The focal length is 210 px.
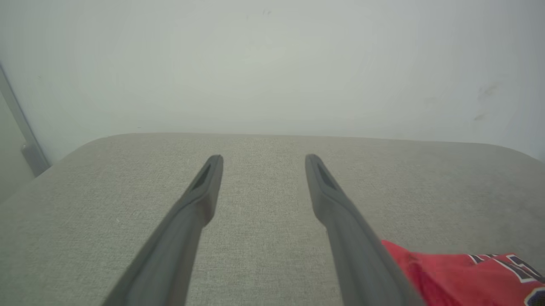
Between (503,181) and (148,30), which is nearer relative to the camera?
(503,181)

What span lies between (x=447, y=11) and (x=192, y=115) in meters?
0.755

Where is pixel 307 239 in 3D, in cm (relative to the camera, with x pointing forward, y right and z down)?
(24.0, 4.2, 10.9)

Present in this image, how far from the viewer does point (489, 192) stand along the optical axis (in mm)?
330

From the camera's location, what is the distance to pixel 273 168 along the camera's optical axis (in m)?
0.354

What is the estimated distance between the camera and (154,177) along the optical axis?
322 millimetres

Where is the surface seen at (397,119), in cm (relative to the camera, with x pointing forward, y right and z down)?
(66.9, 40.9, -8.3)

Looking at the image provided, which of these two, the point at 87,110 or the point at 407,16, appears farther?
the point at 87,110

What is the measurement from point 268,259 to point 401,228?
0.173 m

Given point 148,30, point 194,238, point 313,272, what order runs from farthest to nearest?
point 148,30
point 313,272
point 194,238

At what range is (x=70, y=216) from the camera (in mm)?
250

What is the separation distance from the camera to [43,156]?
0.677 m

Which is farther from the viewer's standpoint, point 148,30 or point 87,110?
point 87,110

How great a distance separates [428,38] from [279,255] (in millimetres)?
675

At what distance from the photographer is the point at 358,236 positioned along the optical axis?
6.3cm

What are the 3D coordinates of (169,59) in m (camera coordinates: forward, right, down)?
(0.545, -0.269, -0.225)

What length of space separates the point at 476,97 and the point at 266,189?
2.576 feet

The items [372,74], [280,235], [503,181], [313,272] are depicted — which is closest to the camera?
[313,272]

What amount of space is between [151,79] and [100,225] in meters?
0.449

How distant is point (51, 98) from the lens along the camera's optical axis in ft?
1.910

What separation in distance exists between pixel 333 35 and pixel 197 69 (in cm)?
36.9

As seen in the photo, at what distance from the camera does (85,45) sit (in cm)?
51.8

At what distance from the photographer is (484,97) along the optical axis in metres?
0.649
